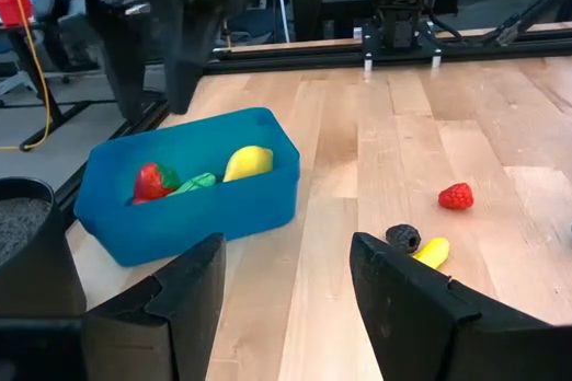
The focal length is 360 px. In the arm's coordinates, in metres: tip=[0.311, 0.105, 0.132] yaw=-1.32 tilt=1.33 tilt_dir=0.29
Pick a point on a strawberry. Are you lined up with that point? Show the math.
Strawberry: pixel (456, 199)
Going straight down, the gripper lands: below the image
Offset right in the image ≈ 0.143 m
Offset up in the image ≈ 0.166 m
Image right, in the arm's axes = (cos(yaw), sin(yaw)) = (cos(-1.32), sin(-1.32)) = (0.248, -0.969)
Image up, in the arm's axes = (-sin(yaw), cos(yaw)) = (0.969, 0.248)
Move = offset right · image right + offset up · image up = 0.143 · (0.248, -0.969) + 0.166 · (0.969, 0.248) = (0.196, -0.097) m
Goal = tip + move = (0.311, 0.105) + (0.196, -0.097) = (0.507, 0.008) m
Distance to move = √(0.196² + (-0.097)²) = 0.219 m
Lined up (within 0.02 m)? 0.219 ≥ 0.02, so no
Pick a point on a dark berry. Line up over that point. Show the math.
Dark berry: pixel (402, 234)
Going straight down, the gripper lands: below the image
Offset right in the image ≈ 0.084 m
Offset up in the image ≈ 0.125 m
Image right, in the arm's axes = (cos(yaw), sin(yaw)) = (cos(-1.32), sin(-1.32)) = (0.248, -0.969)
Image up, in the arm's axes = (-sin(yaw), cos(yaw)) = (0.969, 0.248)
Move = offset right · image right + offset up · image up = 0.084 · (0.248, -0.969) + 0.125 · (0.969, 0.248) = (0.142, -0.050) m
Goal = tip + move = (0.311, 0.105) + (0.142, -0.050) = (0.453, 0.055) m
Distance to move = √(0.142² + (-0.050)²) = 0.151 m
Lined up before moving (within 0.02 m)? 0.151 ≥ 0.02, so no
